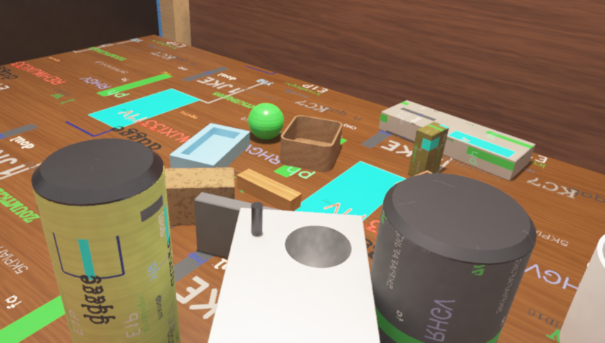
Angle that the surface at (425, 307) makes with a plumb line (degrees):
0
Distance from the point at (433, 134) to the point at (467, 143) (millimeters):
73
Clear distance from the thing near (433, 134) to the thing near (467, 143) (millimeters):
37
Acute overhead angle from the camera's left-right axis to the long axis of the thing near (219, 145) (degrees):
71
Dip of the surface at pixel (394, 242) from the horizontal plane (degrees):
90
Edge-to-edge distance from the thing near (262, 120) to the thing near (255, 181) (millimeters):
77
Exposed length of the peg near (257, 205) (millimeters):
19
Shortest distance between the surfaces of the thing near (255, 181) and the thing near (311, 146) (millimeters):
48
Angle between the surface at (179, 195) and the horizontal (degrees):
90
